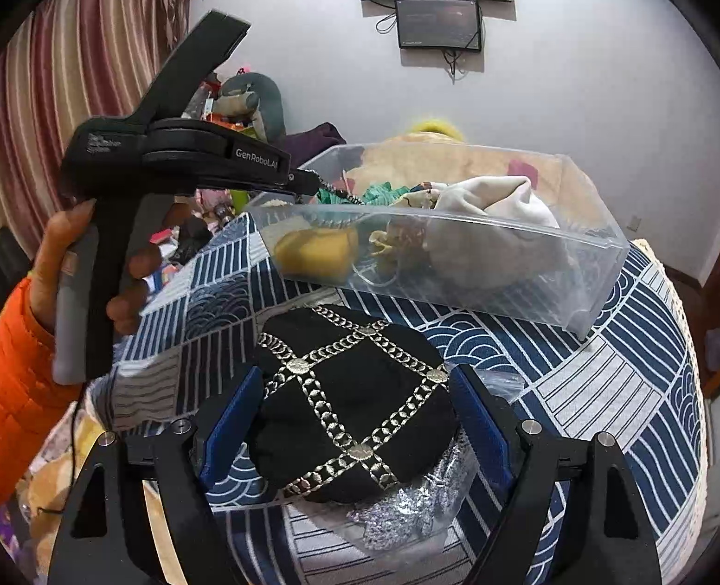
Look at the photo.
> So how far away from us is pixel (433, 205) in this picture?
~15.6 cm
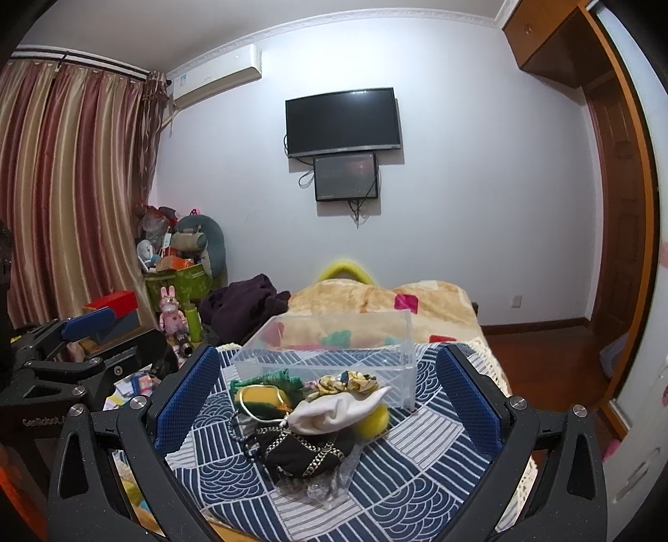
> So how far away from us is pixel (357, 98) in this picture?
~135.6 cm
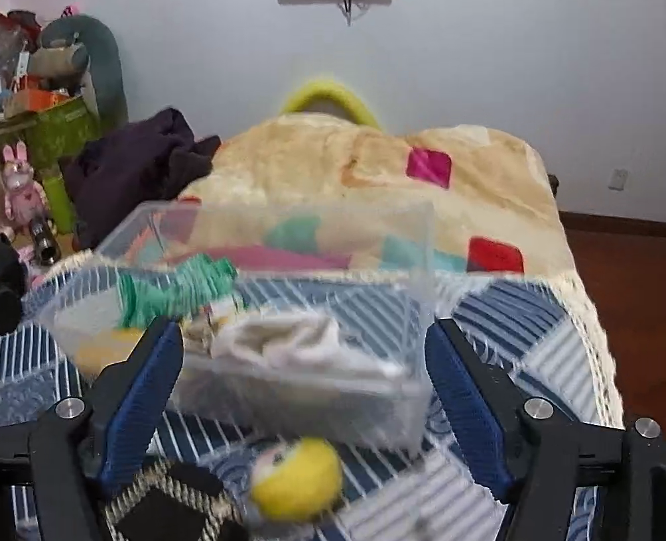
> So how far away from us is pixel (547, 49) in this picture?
~119.4 cm
